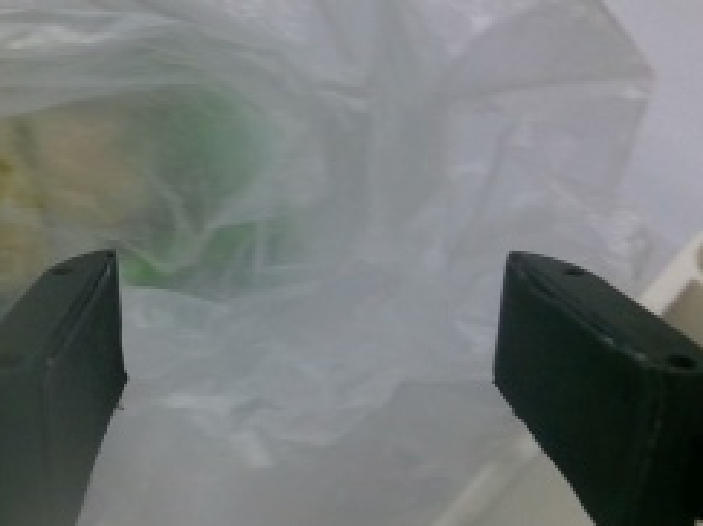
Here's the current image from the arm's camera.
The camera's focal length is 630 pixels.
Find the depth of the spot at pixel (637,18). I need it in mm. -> 307 mm
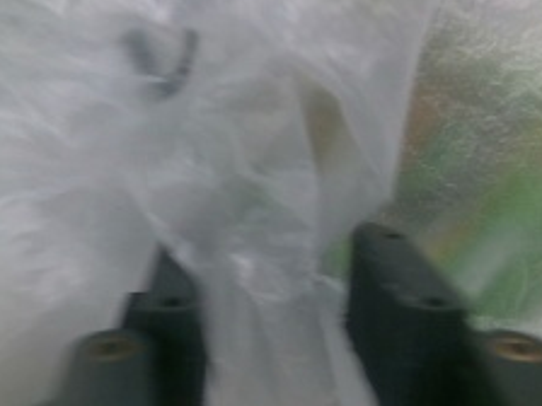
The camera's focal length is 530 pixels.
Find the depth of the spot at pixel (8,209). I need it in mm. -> 168 mm
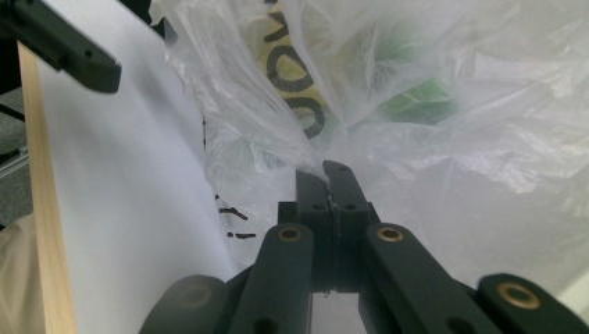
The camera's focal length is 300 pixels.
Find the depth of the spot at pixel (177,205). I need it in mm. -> 190 mm
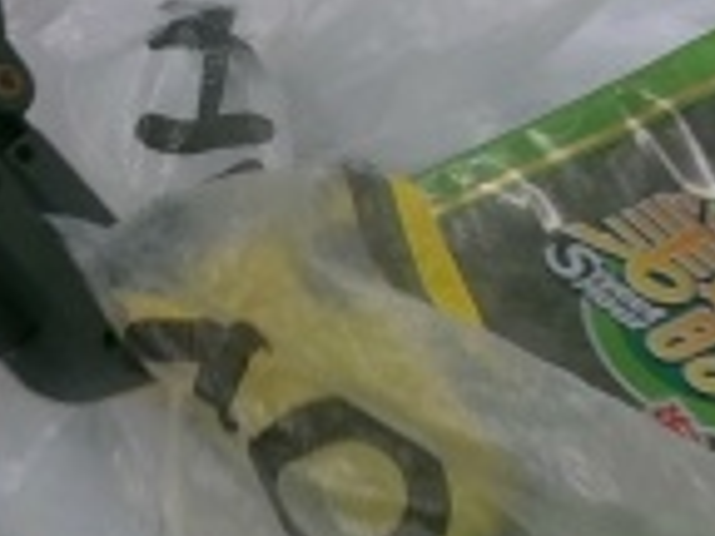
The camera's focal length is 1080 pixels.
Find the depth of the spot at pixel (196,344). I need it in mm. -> 152 mm
